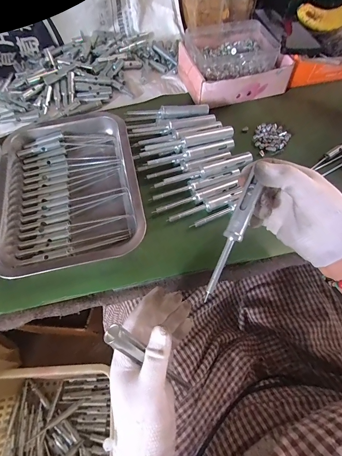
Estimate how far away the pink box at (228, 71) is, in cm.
47.7
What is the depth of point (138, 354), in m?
0.251
